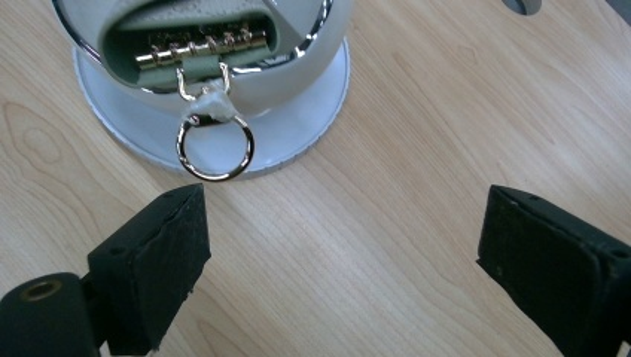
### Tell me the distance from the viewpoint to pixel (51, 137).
About 18.4 cm from the camera.

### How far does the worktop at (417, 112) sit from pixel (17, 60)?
Estimated: 25.9 cm.

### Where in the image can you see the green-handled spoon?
The camera can't see the green-handled spoon from here.

